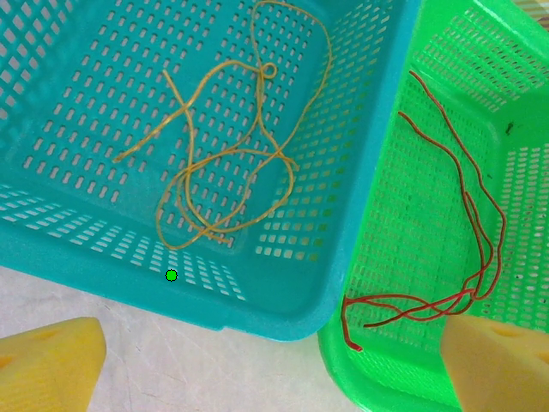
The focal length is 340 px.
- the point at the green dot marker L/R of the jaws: left
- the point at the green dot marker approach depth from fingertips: 3.2 inches
